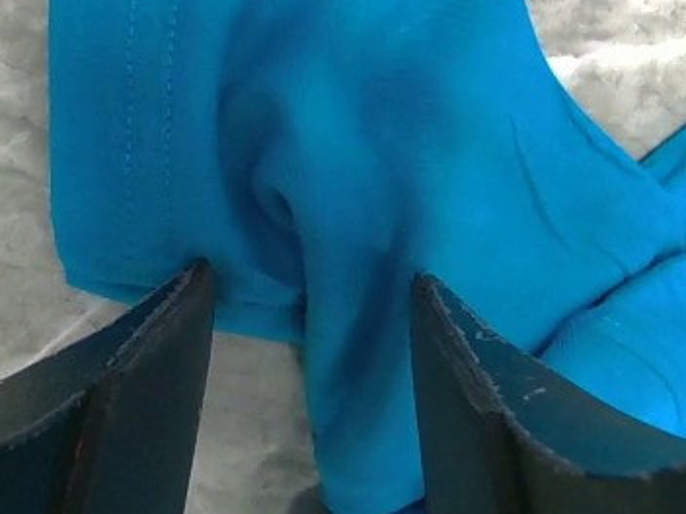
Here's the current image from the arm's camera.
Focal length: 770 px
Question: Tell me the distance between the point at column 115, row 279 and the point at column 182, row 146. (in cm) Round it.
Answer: It comes to 3 cm.

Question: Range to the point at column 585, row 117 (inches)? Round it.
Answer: Approximately 6 in.

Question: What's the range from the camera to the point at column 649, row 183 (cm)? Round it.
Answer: That's 18 cm.

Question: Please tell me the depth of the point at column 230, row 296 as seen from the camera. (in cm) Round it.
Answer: It's about 16 cm away.

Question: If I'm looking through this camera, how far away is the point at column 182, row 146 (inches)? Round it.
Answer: It's 6 in away.

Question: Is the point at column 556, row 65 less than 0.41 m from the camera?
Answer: Yep

